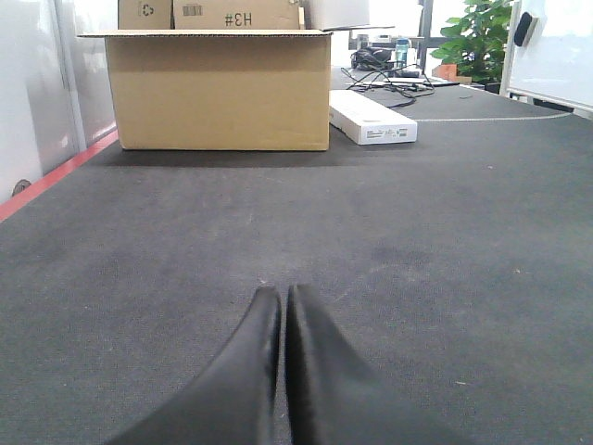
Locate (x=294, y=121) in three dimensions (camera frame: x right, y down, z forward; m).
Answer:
(0.019, -0.171, 0.975)

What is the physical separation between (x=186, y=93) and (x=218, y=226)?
0.432 metres

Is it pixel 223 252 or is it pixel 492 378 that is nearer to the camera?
pixel 492 378

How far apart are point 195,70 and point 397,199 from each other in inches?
19.44

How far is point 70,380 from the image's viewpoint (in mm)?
355

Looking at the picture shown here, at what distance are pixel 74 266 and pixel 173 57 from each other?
0.541 m

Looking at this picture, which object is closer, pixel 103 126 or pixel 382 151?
pixel 382 151

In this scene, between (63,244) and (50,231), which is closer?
(63,244)

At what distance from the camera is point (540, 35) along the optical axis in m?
1.565

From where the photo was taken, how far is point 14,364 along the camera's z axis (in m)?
0.371

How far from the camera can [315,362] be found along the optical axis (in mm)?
81

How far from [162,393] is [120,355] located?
0.061 m

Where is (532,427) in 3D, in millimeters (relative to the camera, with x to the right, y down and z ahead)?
(166, 152, 309)

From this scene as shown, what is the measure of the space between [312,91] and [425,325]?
0.639 m

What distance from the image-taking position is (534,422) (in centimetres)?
31.3

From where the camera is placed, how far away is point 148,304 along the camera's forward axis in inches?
17.67

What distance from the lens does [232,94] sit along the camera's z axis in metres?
0.952

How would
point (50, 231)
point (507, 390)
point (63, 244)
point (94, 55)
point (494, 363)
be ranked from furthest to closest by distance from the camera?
1. point (94, 55)
2. point (50, 231)
3. point (63, 244)
4. point (494, 363)
5. point (507, 390)

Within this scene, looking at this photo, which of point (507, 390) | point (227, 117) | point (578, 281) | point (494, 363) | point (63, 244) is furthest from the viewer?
point (227, 117)

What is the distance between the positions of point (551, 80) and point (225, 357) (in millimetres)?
1727

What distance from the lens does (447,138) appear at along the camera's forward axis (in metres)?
1.101

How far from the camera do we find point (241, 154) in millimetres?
978

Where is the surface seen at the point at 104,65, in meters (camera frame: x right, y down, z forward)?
(-0.482, -0.364, 1.231)
